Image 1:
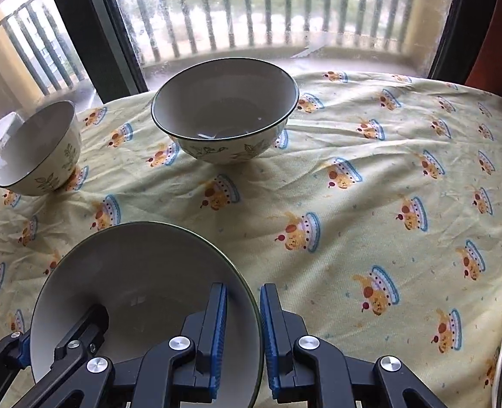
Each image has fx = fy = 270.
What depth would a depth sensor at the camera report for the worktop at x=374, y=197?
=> 9.1 inches
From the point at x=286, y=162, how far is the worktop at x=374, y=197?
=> 3.6 inches
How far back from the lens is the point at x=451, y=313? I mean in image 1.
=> 6.7 inches
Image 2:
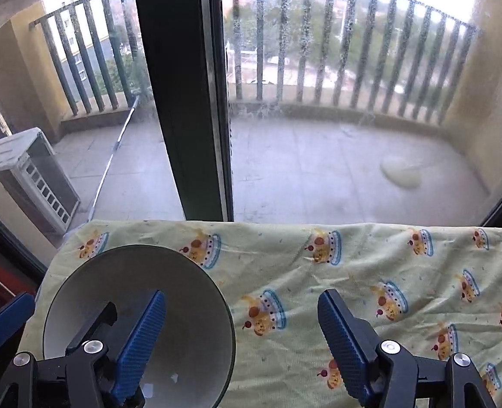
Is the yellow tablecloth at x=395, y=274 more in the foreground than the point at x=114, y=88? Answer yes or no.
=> yes
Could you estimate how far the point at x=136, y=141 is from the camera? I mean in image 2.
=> 63.1 inches
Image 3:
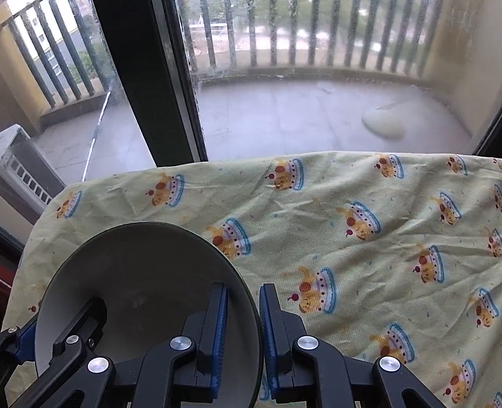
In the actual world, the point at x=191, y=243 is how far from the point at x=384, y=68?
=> 18.3 inches
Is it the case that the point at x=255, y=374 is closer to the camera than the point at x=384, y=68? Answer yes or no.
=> yes
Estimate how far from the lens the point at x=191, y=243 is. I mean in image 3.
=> 5.2 inches
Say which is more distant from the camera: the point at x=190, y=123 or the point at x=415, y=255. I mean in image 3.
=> the point at x=190, y=123
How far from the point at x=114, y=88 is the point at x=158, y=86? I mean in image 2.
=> 74.5 inches
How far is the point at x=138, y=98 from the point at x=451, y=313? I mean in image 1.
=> 17.7 inches
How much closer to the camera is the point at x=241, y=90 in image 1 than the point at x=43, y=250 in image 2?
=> 25.1 inches
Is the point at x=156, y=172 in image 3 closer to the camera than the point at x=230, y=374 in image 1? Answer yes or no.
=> no
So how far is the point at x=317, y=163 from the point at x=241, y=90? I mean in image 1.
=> 4.2 inches
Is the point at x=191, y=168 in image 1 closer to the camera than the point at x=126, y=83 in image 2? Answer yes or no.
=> yes
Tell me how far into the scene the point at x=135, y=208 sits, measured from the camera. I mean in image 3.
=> 9.5 inches
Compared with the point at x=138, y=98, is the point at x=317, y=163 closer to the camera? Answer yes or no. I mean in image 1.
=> yes
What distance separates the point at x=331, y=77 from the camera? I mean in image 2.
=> 13.7 inches
